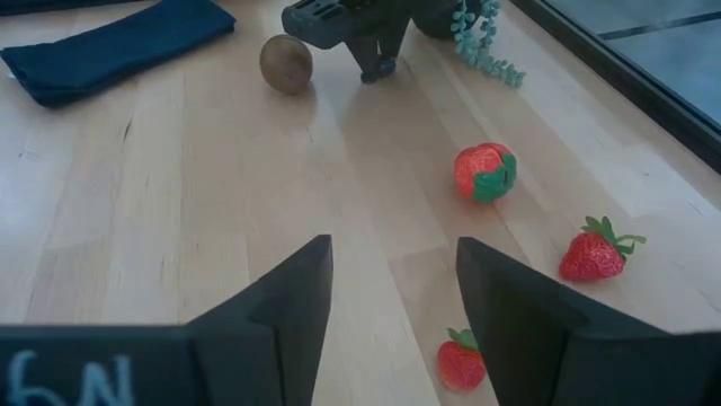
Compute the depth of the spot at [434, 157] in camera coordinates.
Depth: 12.3 inches.
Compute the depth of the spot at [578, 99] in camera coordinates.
Depth: 14.2 inches.
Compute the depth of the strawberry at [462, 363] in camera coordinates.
Depth: 7.8 inches.
